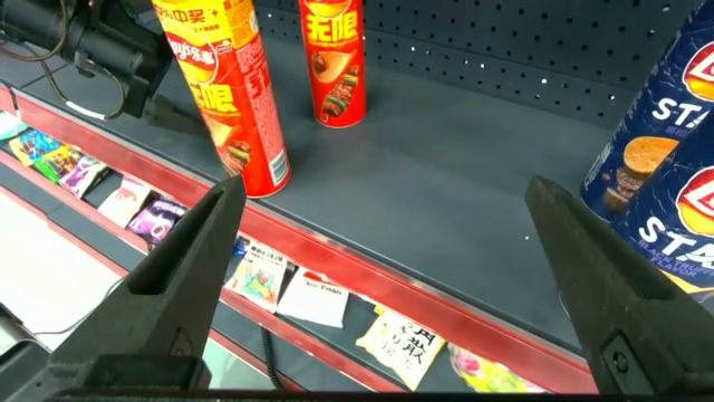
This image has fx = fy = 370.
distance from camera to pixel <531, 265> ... 32.4 cm
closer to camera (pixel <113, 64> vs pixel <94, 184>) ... Pixel <113, 64>
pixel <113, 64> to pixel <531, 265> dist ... 43.2 cm
